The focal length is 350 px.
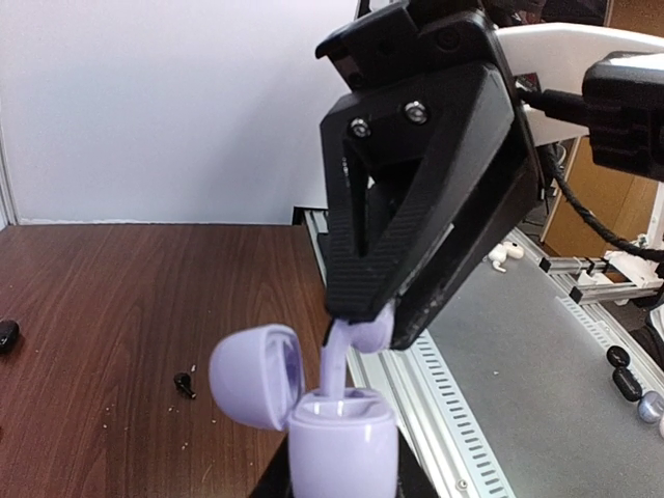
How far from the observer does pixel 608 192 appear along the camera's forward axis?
78.61 inches

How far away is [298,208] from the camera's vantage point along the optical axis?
75.1 cm

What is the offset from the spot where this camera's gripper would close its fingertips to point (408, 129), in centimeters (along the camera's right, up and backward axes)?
(1.9, 9.2, -0.6)

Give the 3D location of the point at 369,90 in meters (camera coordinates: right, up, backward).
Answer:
(0.010, 0.059, -0.113)

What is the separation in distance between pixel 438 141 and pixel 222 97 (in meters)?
0.631

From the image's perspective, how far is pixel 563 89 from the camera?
0.320ft

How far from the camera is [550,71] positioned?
9.5 centimetres

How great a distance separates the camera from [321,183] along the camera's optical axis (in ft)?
2.406

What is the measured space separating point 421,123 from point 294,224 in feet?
2.252

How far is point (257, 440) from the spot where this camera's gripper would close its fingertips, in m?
0.260

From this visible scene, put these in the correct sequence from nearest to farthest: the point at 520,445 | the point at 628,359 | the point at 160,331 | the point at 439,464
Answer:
1. the point at 439,464
2. the point at 520,445
3. the point at 160,331
4. the point at 628,359

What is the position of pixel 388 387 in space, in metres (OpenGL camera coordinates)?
(0.055, -0.150, -0.387)

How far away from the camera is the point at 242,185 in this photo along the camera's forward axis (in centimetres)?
69.6

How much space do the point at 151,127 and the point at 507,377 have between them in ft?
2.464

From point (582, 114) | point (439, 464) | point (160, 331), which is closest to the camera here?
point (582, 114)

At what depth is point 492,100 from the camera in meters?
0.083

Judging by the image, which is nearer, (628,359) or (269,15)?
(628,359)

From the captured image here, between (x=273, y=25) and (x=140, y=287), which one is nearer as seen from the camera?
(x=140, y=287)

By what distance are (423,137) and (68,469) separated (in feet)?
1.279

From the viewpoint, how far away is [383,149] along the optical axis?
0.109 meters

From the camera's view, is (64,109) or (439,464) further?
(64,109)

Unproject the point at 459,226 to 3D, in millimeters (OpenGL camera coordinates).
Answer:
(35, 10, -99)

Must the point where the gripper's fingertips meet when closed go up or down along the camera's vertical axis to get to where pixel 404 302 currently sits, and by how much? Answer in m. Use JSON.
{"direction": "up", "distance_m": 0.041}

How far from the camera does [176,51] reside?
0.523 meters

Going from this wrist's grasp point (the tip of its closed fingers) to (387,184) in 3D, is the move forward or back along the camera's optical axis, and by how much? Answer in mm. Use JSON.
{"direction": "forward", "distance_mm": 28}

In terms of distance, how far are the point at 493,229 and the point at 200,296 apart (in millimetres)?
455

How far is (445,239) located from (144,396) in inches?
14.22
